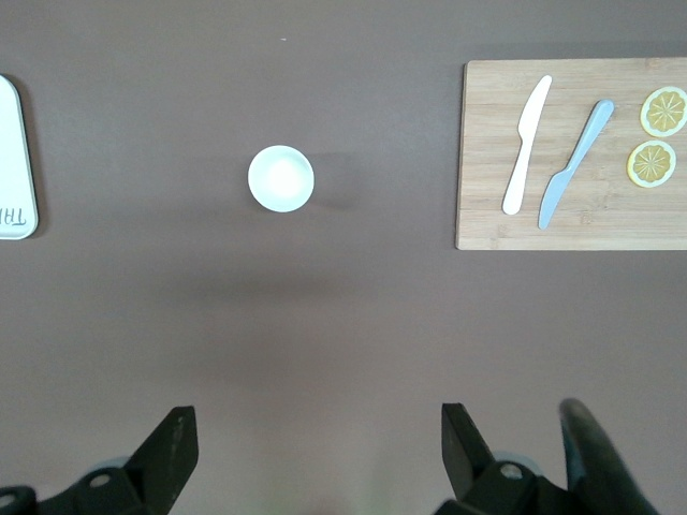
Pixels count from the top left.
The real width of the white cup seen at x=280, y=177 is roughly 7 cm.
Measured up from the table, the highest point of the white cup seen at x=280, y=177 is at 8 cm.
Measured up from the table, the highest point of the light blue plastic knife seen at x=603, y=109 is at 2 cm.
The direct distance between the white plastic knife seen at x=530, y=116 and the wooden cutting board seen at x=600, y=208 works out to 15 cm.
